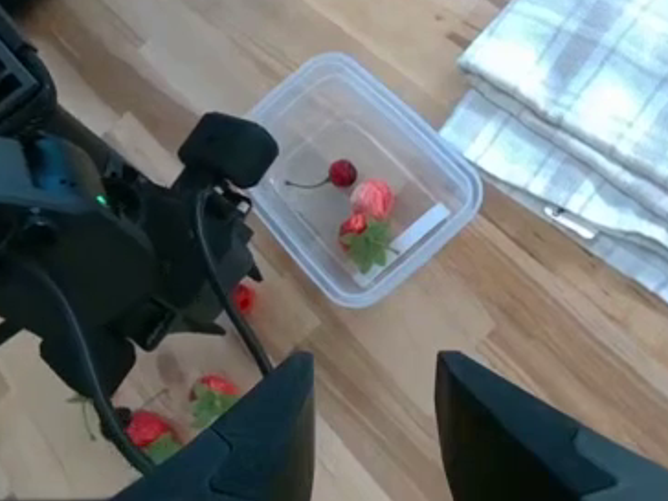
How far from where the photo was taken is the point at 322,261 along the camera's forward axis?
0.441 m

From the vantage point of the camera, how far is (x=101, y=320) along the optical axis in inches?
10.07

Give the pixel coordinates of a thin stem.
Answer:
(314, 186)

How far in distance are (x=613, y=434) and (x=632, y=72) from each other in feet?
0.760

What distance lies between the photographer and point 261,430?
0.073 metres

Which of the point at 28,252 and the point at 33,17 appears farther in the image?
the point at 33,17

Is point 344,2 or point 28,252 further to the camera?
point 344,2

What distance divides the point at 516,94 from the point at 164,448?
1.142 feet

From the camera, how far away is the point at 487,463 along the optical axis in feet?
0.259

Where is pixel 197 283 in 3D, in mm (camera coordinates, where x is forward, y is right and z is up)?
(300, -69, -17)

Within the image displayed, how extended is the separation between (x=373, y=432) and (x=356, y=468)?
26 millimetres

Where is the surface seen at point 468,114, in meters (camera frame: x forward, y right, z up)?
(0.430, 0.096, 0.096)

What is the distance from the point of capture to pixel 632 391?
0.356 meters

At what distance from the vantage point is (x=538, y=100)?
410 millimetres

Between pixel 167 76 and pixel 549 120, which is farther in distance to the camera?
pixel 167 76

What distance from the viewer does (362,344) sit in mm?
413

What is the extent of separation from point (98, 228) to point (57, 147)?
4.5cm

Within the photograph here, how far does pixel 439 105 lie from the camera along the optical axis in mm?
459
